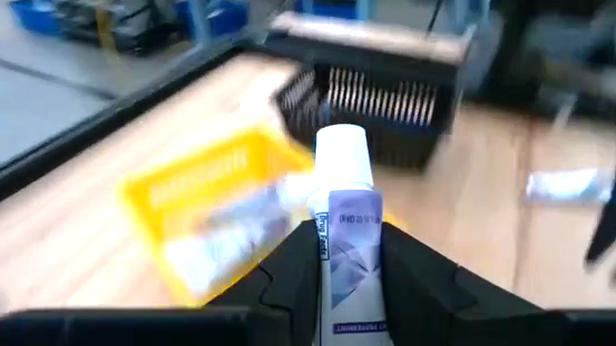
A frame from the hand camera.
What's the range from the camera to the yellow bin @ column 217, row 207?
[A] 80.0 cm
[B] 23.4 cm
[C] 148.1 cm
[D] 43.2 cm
B

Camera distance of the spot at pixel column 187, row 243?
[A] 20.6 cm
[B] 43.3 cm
A

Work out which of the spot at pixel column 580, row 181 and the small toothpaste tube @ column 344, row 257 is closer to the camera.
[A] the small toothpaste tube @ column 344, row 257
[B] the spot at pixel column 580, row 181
A

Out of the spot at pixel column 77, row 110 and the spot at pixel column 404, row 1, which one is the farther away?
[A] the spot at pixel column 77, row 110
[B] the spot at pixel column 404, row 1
B

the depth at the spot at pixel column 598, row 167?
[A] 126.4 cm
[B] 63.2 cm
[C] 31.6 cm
C

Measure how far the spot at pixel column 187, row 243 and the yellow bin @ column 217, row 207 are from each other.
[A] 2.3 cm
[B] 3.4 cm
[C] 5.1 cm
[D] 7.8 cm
B

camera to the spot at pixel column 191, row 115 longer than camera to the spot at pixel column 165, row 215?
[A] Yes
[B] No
A

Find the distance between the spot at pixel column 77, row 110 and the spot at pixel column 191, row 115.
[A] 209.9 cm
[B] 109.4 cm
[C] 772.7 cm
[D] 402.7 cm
A

